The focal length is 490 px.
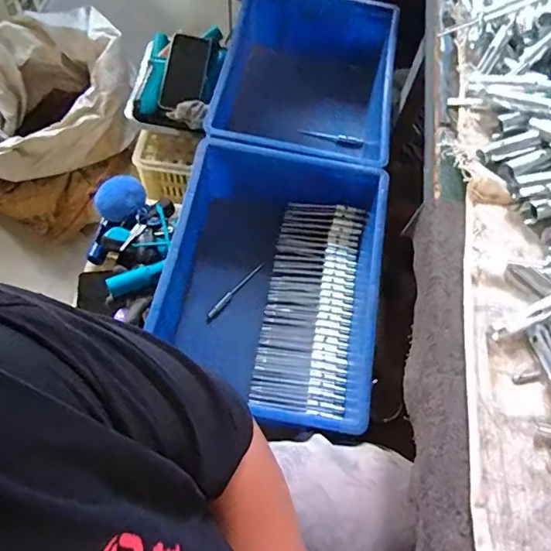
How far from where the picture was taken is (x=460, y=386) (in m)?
0.436

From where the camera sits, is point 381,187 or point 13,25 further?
point 13,25

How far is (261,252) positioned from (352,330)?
202 mm

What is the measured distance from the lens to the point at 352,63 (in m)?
1.020

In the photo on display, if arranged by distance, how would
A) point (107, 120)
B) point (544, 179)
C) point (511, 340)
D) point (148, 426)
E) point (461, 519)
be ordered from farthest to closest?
point (107, 120) → point (544, 179) → point (511, 340) → point (461, 519) → point (148, 426)

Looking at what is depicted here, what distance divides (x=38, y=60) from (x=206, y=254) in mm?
629

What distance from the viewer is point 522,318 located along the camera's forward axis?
1.506 ft

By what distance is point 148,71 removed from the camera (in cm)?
92.4

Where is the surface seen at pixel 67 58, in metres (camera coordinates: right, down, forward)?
(-0.448, -0.468, 1.047)

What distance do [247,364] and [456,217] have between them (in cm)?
37.5

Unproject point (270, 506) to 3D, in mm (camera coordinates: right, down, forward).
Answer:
(-4, 206, 434)

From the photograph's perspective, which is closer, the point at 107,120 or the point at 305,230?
the point at 305,230

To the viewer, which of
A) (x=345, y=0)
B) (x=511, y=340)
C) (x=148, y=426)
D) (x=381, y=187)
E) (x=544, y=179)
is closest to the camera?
(x=148, y=426)

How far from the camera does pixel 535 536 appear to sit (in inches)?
15.44

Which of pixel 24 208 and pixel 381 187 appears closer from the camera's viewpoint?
pixel 381 187

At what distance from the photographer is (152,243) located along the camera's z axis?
2.499 ft

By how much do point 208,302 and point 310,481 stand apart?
1.142 ft

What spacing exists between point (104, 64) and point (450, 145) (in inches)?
29.73

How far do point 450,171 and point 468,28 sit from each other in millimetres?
227

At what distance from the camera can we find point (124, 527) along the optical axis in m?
0.220

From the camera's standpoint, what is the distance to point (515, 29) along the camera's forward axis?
60.6 centimetres

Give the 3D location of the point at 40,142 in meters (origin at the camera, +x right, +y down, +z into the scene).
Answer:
(-0.476, -0.269, 0.985)

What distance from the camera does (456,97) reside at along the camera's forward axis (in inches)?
23.40
